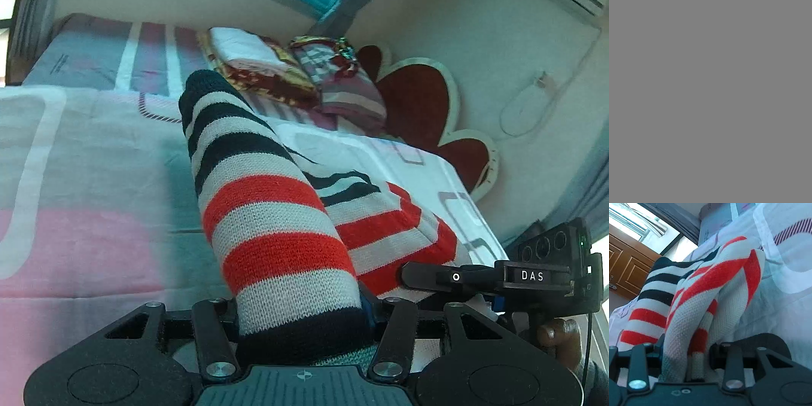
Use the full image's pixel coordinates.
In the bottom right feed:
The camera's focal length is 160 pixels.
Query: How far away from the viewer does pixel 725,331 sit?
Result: 0.12 m
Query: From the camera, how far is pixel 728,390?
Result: 0.06 m
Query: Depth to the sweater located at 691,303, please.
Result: 0.10 m
